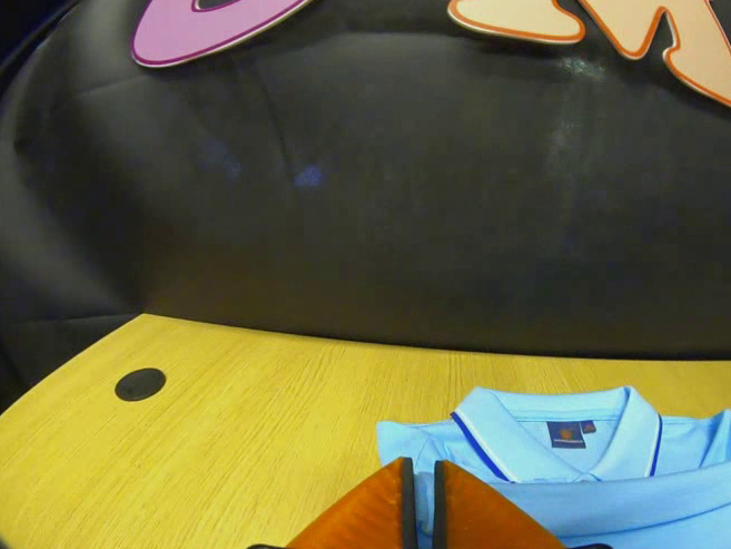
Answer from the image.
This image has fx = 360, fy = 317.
In this image, the depth of the surface at (x=592, y=257) is roughly 0.266 m.
The actual distance between the surface at (x=298, y=198) and the surface at (x=699, y=376) is close to 0.454 m.
The image puts the surface at (x=272, y=146) at a depth of 0.286 m.
In this photo, of the surface at (x=188, y=313) and the surface at (x=574, y=258), the more distant one is the surface at (x=188, y=313).
